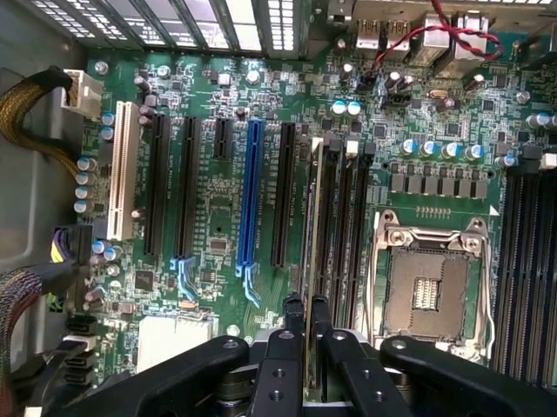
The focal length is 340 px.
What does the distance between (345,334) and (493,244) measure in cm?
15.3

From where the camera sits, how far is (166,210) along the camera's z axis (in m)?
0.223

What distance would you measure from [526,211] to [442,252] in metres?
0.056

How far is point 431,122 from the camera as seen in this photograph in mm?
215

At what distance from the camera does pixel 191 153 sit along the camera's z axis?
8.38 inches

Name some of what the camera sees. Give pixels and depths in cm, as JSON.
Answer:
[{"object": "green motherboard", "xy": [208, 226], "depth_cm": 22.3}, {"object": "silver processor socket", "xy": [431, 287], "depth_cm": 21.6}]

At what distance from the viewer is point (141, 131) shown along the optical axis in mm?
221

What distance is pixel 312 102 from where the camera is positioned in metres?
0.219

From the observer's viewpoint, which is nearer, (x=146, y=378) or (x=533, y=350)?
(x=146, y=378)

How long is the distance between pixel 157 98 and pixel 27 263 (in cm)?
12.6

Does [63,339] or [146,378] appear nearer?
[146,378]

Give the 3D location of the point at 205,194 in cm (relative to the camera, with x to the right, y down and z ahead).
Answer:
(-4.7, -1.2, 22.3)

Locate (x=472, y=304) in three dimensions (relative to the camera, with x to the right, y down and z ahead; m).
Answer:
(0.124, 0.059, 0.216)

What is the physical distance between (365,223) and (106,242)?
6.63 inches

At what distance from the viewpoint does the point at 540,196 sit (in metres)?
0.210

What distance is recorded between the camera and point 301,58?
0.219 meters

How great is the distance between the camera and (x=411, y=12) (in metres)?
0.188
